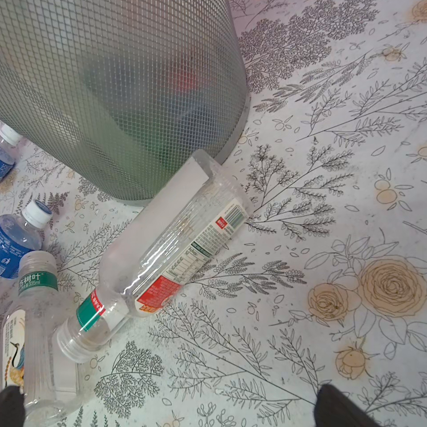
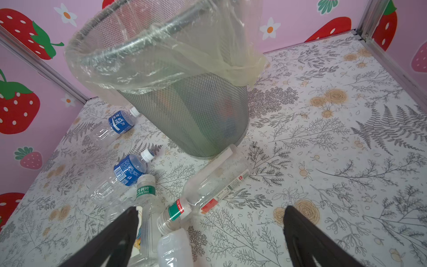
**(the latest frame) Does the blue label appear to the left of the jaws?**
yep

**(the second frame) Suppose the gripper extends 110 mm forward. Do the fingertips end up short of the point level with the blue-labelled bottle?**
yep

